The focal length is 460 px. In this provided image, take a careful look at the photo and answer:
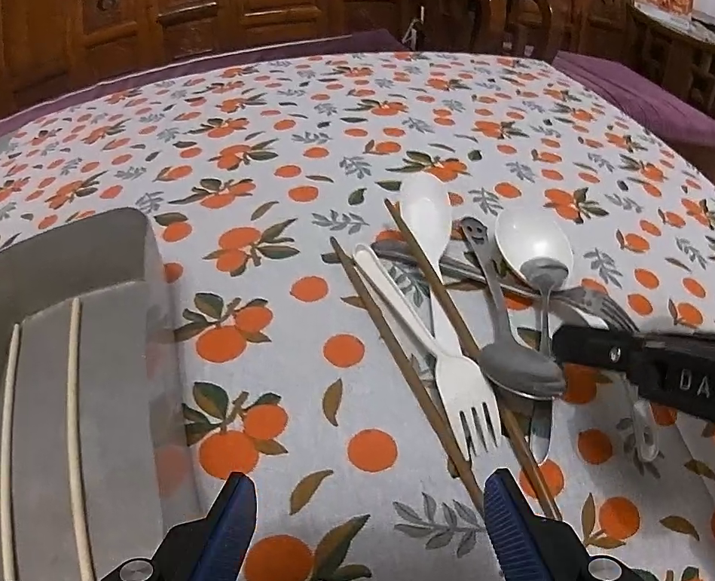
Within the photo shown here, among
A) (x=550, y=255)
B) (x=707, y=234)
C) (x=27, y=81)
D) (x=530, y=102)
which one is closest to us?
(x=550, y=255)

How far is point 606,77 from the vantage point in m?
0.988

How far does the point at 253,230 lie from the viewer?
30.4 centimetres

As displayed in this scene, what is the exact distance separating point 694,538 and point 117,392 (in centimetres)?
29.3

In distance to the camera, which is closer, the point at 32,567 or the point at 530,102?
the point at 32,567

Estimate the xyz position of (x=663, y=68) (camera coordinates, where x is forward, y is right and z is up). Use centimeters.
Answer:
(111.1, 93.9, 74.8)

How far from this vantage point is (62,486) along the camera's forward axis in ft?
0.560

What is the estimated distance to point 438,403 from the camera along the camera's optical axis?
20.8 cm

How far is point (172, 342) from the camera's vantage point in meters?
0.227

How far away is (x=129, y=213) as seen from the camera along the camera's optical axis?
233 mm

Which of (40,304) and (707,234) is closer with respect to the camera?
(40,304)

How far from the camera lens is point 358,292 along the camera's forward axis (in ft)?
0.853

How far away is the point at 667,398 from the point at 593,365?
6.2 cm

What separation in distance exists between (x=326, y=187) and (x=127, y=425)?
219mm

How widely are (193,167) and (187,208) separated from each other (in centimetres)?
6.9

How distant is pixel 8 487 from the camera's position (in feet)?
0.542

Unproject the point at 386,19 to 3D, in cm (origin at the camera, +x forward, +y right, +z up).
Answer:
(114.2, 7.4, 76.6)

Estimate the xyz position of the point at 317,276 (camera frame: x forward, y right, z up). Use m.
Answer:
(0.271, -0.023, 0.008)

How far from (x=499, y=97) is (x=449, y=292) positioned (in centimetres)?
36.9

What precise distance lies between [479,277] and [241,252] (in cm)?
14.7

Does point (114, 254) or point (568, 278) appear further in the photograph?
point (568, 278)

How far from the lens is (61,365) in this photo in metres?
0.221

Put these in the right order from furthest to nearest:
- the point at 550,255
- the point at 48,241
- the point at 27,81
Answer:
1. the point at 27,81
2. the point at 550,255
3. the point at 48,241
